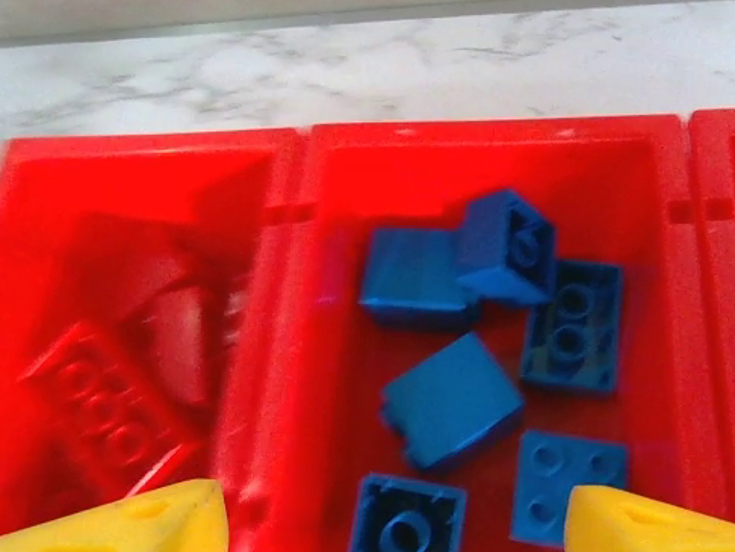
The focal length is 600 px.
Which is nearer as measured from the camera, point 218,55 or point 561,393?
point 561,393

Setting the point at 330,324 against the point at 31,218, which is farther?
the point at 31,218

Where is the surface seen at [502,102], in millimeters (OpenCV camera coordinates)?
(66, -84, 287)

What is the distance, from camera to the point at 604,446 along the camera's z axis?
0.176 metres

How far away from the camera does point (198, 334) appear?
0.763 ft

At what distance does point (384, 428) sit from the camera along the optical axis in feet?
0.753

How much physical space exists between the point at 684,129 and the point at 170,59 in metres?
0.283

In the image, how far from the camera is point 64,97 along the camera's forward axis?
1.165 ft

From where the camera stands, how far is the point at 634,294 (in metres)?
0.199

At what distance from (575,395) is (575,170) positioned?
8.1cm

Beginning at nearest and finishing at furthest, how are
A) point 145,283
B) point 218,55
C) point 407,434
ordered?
point 407,434
point 145,283
point 218,55

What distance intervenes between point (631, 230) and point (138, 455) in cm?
18.5

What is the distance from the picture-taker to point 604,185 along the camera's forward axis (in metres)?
0.194

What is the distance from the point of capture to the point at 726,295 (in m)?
0.151

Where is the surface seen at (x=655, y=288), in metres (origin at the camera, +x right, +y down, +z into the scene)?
(0.085, 0.004, 0.171)

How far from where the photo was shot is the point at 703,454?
0.138 m

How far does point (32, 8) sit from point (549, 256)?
35.7cm

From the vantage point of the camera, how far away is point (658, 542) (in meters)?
0.069

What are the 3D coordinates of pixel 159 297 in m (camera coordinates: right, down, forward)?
(-0.084, 0.009, 0.243)

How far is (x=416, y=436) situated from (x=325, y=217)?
0.257 feet

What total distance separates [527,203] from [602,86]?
11.0cm

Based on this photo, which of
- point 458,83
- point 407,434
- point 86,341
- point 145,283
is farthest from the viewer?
point 458,83

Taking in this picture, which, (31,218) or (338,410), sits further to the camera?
(31,218)
